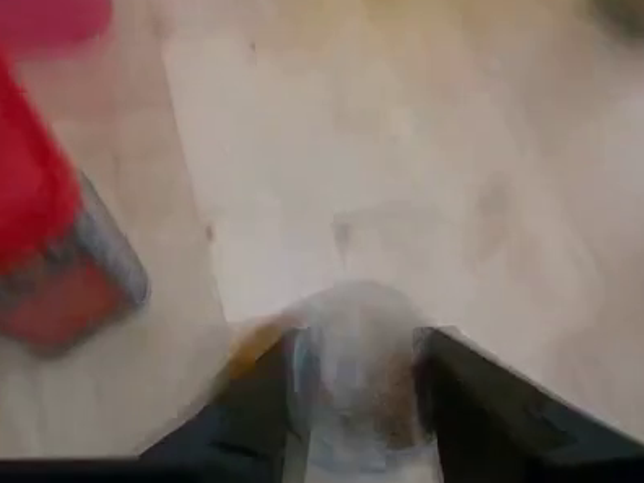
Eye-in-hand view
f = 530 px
Question: Need to know the nearer one: the spot at column 34, row 446 or the spot at column 36, row 116.
Answer: The spot at column 36, row 116 is the nearer one.

Question: In this image, which is closer: the spot at column 561, row 233 or the spot at column 17, row 291?
Answer: I'd say the spot at column 17, row 291.

Question: The spot at column 571, row 256 — depth? (Unit: centimetres)
Answer: The spot at column 571, row 256 sits about 20.8 cm away.

Question: Find the depth of the spot at column 371, row 140. (Unit: centimetres)
Answer: Looks like 21.9 cm.

Question: Say the depth of the spot at column 480, row 15. (Unit: centimetres)
Answer: It's about 25.0 cm away.

Question: Roughly how far is the spot at column 17, row 291 from the spot at column 561, row 233 in the actual scene? (Unit: centimetres)
Answer: approx 19.0 cm

Question: If you measured straight from the spot at column 480, row 15 to the spot at column 34, row 446 with a ruler, what would you get? (Unit: centimetres)
Answer: Estimated: 25.3 cm.

